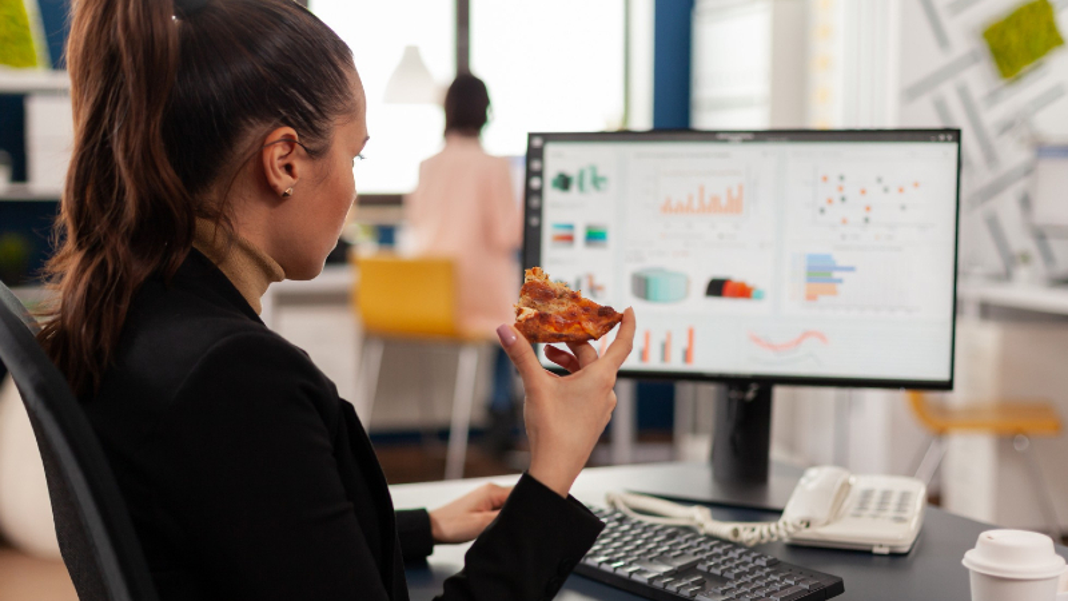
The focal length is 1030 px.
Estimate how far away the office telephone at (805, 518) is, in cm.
110.3
